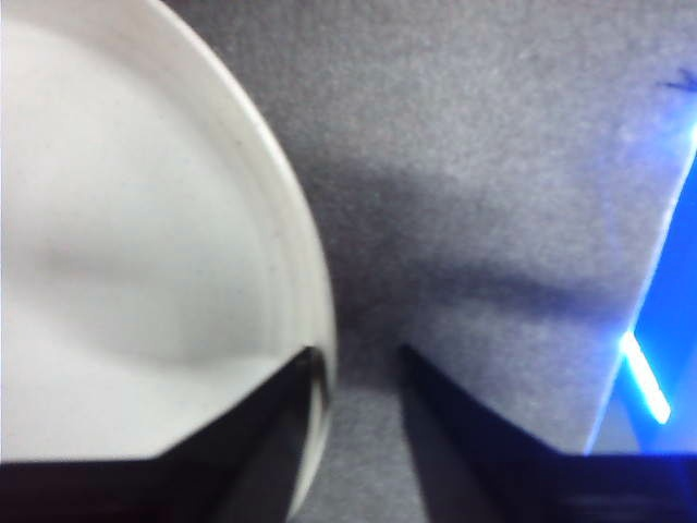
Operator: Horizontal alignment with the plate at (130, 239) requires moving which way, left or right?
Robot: Left.
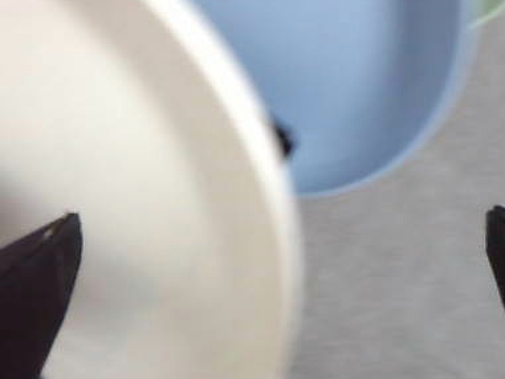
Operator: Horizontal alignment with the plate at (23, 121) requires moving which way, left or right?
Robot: Left.
